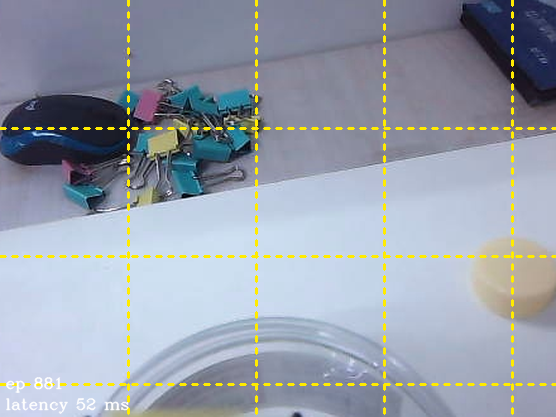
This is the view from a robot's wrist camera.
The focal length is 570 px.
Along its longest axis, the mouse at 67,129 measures 99mm.
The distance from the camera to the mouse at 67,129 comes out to 410mm.
